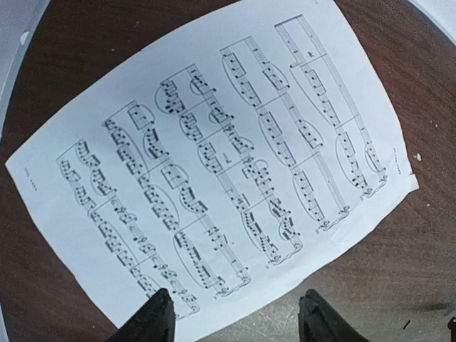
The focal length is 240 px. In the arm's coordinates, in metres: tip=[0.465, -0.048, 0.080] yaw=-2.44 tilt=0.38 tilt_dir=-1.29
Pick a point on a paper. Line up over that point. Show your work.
Paper: pixel (233, 157)
Where the gripper would land: (220, 246)
Offset right in the picture ≈ 0.008 m
Offset up in the picture ≈ 0.061 m
Picture right, in the arm's axes = (cos(yaw), sin(yaw)) = (cos(-2.44), sin(-2.44)) = (-0.764, -0.645)
Picture up, in the arm's axes = (-sin(yaw), cos(yaw)) = (0.645, -0.764)
Move = offset right × picture right + offset up × picture up = 0.008 × (-0.764, -0.645) + 0.061 × (0.645, -0.764) = (0.033, -0.052) m
Target = tip + move = (0.465, -0.048) + (0.033, -0.052) = (0.498, -0.100) m
Distance to move = √(0.033² + (-0.052)²) = 0.062 m
Lined up to begin with (within 0.02 m)? 0.062 ≥ 0.02, so no
